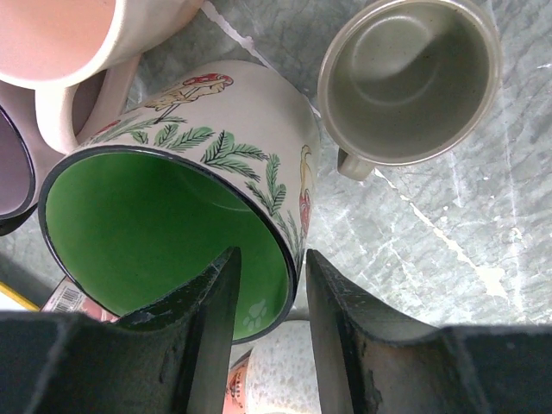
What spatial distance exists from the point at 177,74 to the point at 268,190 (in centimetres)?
12.3

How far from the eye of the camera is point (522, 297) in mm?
249

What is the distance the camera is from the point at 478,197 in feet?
0.681

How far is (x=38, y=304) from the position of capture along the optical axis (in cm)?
37.4

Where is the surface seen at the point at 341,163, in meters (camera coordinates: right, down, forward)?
(0.032, -0.022, 0.164)

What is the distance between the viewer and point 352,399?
72 mm

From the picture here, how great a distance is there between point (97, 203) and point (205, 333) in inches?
3.63

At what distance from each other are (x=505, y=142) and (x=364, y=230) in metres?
0.099

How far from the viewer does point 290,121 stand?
0.503 feet

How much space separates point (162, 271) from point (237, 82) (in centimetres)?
10.2

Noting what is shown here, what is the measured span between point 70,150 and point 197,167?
85 millimetres

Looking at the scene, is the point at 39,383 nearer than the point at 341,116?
Yes

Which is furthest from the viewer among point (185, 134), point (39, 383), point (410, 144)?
point (410, 144)

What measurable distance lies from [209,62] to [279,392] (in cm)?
22.7

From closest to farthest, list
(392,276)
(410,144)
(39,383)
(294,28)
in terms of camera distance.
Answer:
(39,383)
(410,144)
(294,28)
(392,276)

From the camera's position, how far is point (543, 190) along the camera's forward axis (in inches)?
7.76

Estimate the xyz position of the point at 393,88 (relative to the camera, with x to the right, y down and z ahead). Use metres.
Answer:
(0.060, -0.061, 0.170)

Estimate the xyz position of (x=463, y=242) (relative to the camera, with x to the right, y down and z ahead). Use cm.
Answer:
(12.9, 2.3, 22.9)

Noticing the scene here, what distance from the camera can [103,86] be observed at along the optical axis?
0.559 ft

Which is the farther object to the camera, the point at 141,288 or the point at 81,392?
the point at 141,288

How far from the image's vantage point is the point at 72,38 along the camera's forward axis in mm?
129

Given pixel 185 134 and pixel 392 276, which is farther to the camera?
pixel 392 276

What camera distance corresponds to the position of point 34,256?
12.90 inches
